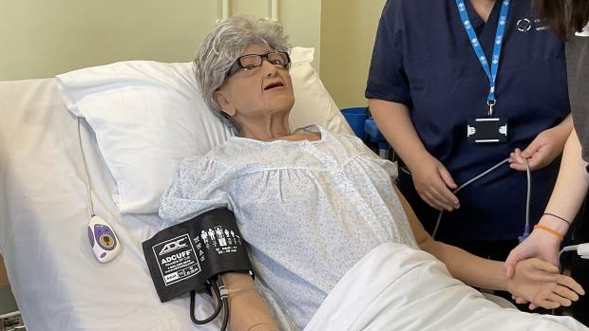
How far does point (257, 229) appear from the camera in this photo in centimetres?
171

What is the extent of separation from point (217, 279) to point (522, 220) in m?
0.82

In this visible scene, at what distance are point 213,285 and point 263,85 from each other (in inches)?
20.0

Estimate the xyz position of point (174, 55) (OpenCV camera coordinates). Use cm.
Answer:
(-40, -37, 262)

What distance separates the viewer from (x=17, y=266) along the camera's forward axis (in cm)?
174

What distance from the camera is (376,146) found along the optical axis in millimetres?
2794

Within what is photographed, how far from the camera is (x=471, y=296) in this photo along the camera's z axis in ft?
5.17

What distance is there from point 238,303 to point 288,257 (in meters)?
0.15

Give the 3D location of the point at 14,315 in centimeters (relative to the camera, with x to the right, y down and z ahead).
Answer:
(-86, 46, 240)

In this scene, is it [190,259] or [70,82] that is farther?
[70,82]

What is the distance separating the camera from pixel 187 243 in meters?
1.70

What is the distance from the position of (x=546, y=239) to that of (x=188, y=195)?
2.54 feet

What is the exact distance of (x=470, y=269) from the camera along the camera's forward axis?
73.7 inches

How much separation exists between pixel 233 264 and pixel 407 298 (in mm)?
373

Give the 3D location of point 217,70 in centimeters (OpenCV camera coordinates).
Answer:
(-19, -23, 194)

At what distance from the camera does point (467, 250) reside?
2109 millimetres

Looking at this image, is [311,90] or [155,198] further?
[311,90]

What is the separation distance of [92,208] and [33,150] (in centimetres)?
22

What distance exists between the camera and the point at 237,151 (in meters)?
1.87

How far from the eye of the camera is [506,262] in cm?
174
